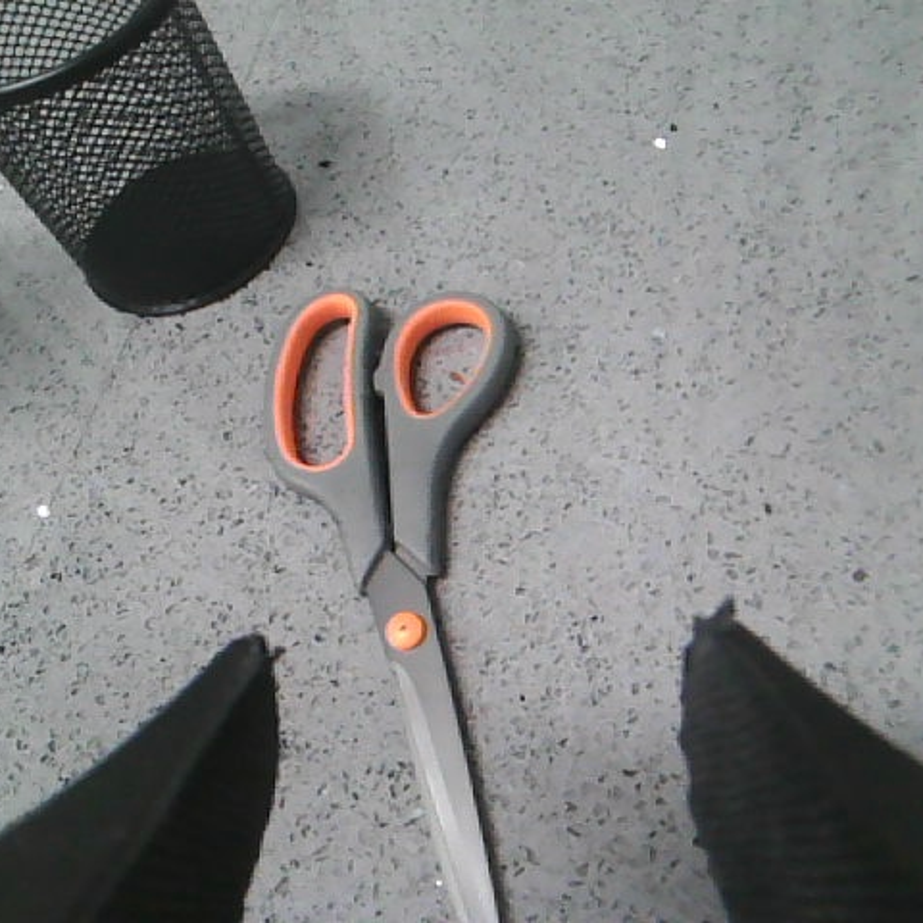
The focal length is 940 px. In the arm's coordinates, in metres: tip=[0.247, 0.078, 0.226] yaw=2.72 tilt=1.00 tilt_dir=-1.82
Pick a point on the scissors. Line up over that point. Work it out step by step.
Scissors: pixel (383, 489)
Going straight down, the gripper lands at: (623, 873)
Gap right in the picture ≈ -0.054 m
Gap up in the picture ≈ 0.102 m
Picture right, in the arm's axes = (cos(yaw), sin(yaw)) = (cos(2.72), sin(2.72)) = (-0.912, 0.409)
Picture up, in the arm's axes = (-sin(yaw), cos(yaw)) = (-0.409, -0.912)
Move = gap right × picture right + gap up × picture up = -0.054 × (-0.912, 0.409) + 0.102 × (-0.409, -0.912) = (0.008, -0.115) m
Goal = tip + move = (0.247, 0.078) + (0.008, -0.115) = (0.255, -0.037) m
Distance to move = √(0.008² + (-0.115)²) = 0.115 m
Lined up already (within 0.02 m)? 0.115 ≥ 0.02, so no
